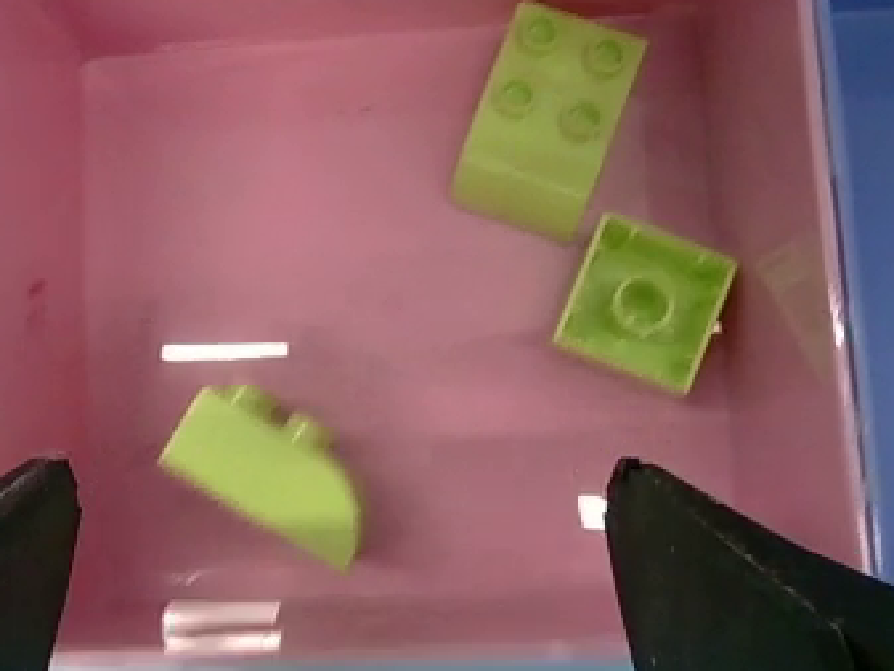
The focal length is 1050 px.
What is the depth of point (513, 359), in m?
0.255
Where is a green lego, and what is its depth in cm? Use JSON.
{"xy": [643, 308], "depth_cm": 23.3}
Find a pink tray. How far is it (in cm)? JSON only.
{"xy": [213, 96], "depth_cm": 27.1}
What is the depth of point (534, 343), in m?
0.255
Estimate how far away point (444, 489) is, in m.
0.253
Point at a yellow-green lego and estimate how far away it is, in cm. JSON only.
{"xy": [566, 70], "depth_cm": 24.2}
